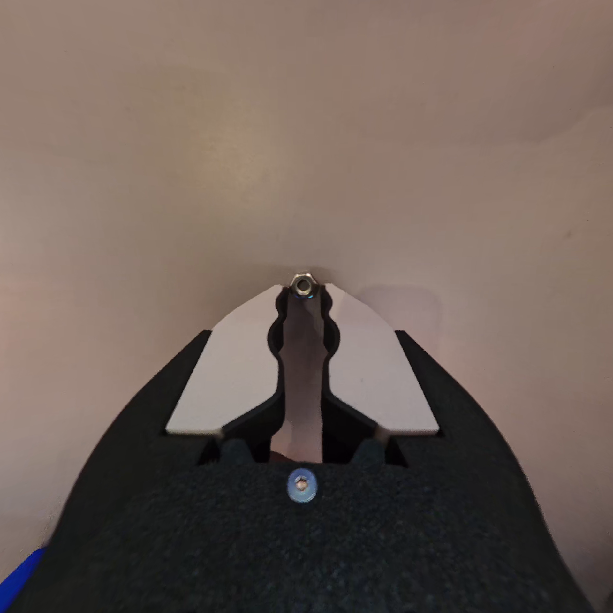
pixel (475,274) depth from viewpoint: 14.3 cm
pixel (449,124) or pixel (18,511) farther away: pixel (18,511)
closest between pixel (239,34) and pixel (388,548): pixel (388,548)
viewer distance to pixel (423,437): 6.1 cm
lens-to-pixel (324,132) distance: 12.8 cm
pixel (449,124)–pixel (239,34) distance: 10.7 cm
